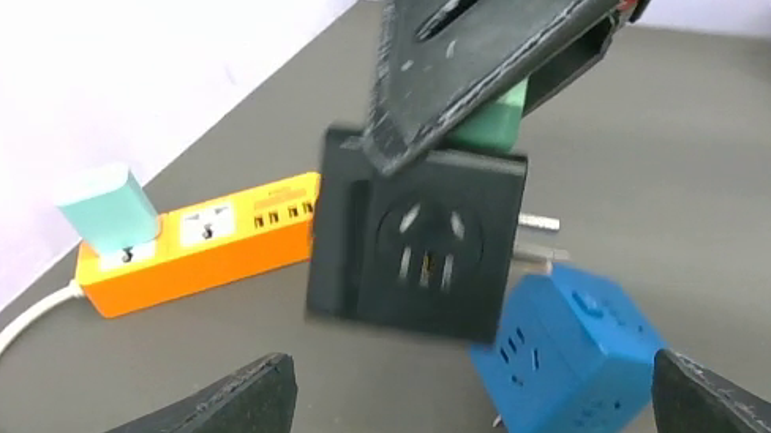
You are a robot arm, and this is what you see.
Which vertical edge of the frame is the closest one to the orange socket strip, right or left?
Answer: Left
To place a cup beside the orange socket strip on the side away from the black cube socket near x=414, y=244, should it go right or left of the orange socket strip in the image?
Answer: Left
Relative to the teal plug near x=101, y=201, is steering to the right a move toward or away from it?
Answer: Away from
If one person said the teal plug is left of the black cube socket and another said the black cube socket is left of the teal plug, which claim would be wrong, the second claim or the first claim?
Answer: The second claim
A laser rangefinder at the camera fires one pulse that strikes both the teal plug and the black cube socket. Does the reflection off the teal plug come back earlier?
Answer: No
In 'the orange socket strip is ___ the camera than the black cube socket', which phrase, farther from or closer to, would make the sentence wrong?
Answer: Closer to
